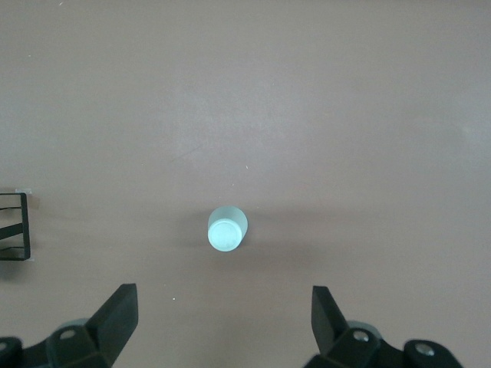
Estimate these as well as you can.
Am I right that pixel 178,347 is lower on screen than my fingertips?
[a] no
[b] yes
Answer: b
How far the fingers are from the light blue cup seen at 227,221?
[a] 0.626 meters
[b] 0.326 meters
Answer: b
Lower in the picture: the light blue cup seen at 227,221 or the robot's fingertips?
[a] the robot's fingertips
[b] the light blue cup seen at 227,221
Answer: a
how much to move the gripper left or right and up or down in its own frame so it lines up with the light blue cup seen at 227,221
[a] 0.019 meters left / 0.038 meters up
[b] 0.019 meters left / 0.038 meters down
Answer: b
